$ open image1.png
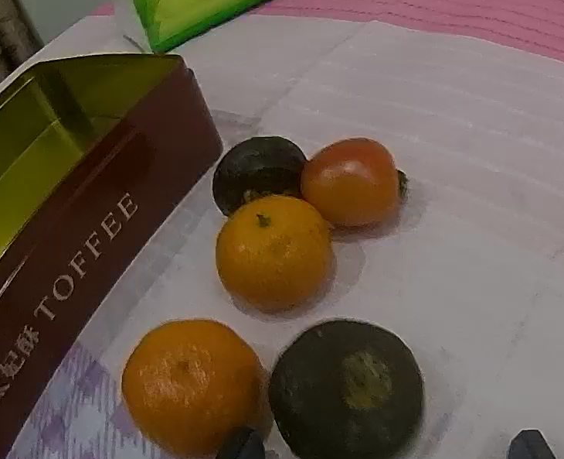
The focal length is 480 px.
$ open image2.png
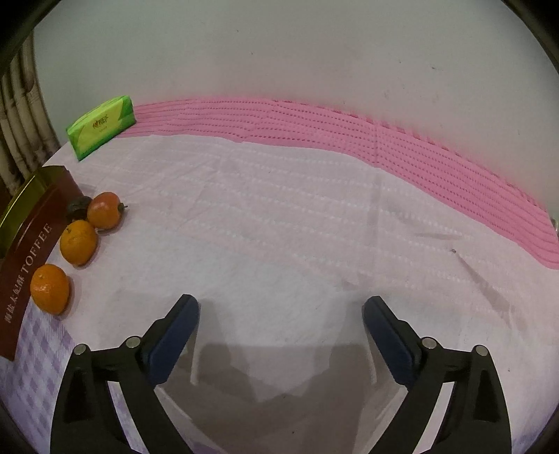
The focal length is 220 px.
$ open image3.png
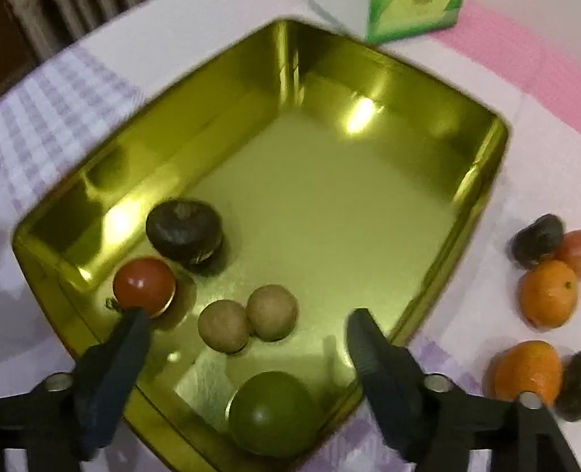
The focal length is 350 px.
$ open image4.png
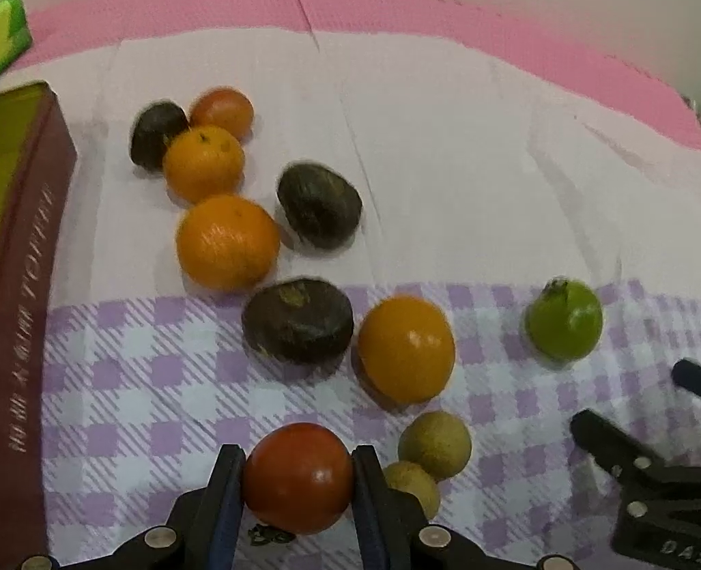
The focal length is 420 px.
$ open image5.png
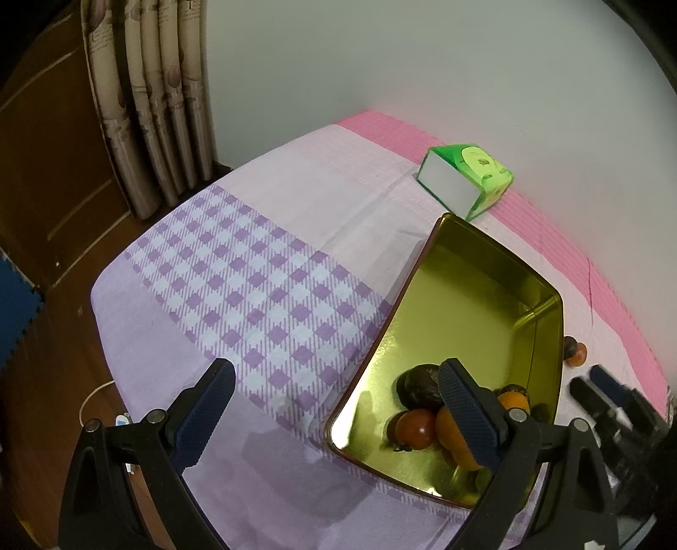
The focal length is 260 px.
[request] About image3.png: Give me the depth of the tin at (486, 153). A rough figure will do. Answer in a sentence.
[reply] The camera is separated from the tin at (486, 153) by 0.19 m.
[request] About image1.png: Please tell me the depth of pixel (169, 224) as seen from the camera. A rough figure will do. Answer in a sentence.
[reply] Pixel (169, 224) appears at a camera distance of 0.21 m.
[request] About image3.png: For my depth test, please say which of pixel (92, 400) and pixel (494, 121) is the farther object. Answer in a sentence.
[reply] Measured from the camera, the farther of pixel (92, 400) and pixel (494, 121) is pixel (494, 121).
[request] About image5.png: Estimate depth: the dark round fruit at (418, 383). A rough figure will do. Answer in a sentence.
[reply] Measured from the camera, the dark round fruit at (418, 383) is 0.17 m away.
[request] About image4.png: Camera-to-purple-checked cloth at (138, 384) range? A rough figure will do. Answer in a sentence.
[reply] The estimated depth of the purple-checked cloth at (138, 384) from the camera is 0.14 m.
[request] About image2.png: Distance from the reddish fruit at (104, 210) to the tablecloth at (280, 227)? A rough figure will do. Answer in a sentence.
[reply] The reddish fruit at (104, 210) lies at a distance from the tablecloth at (280, 227) of about 0.14 m.
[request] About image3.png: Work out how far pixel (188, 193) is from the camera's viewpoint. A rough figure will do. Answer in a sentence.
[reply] Pixel (188, 193) lies at roughly 0.20 m from the camera.
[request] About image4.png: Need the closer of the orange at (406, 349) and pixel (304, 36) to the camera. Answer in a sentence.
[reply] The nearer to the camera, of the orange at (406, 349) and pixel (304, 36), is the orange at (406, 349).
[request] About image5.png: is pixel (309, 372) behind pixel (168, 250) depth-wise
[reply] no
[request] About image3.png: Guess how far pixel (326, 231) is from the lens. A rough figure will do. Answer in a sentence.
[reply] Looking through the camera, pixel (326, 231) is about 0.19 m away.
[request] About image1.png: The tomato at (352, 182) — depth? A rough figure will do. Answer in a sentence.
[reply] The tomato at (352, 182) lies at roughly 0.16 m from the camera.
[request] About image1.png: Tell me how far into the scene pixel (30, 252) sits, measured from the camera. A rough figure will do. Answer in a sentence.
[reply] As far as I can tell, pixel (30, 252) is 0.16 m from the camera.
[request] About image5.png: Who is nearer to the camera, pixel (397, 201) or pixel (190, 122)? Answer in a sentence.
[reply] Between pixel (397, 201) and pixel (190, 122), the one more in the foreground is pixel (397, 201).
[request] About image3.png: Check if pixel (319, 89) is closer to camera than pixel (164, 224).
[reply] no
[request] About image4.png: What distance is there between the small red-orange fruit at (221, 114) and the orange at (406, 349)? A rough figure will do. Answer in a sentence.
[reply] The distance from the small red-orange fruit at (221, 114) to the orange at (406, 349) is 0.14 m.
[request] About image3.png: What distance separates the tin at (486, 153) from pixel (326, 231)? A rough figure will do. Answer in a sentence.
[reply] The distance separating the tin at (486, 153) and pixel (326, 231) is roughly 0.11 m.
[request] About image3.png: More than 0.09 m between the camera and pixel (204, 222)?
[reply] yes
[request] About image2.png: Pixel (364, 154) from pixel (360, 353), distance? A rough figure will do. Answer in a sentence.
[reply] As the crow flies, pixel (364, 154) to pixel (360, 353) is 0.19 m.
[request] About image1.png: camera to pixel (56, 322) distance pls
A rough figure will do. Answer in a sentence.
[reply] Pixel (56, 322) is at a depth of 0.17 m.
